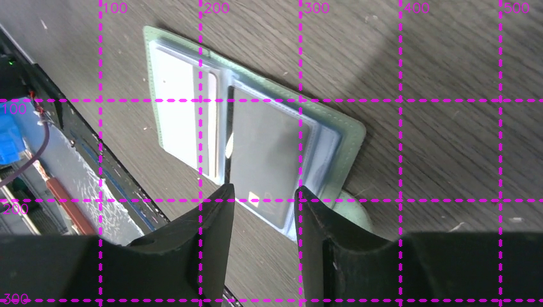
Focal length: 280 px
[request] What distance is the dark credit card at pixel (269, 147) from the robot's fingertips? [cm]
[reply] approx. 2.5 centimetres
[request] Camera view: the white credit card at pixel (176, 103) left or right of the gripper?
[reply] left
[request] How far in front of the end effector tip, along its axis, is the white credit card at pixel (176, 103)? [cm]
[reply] approx. 6.9 centimetres
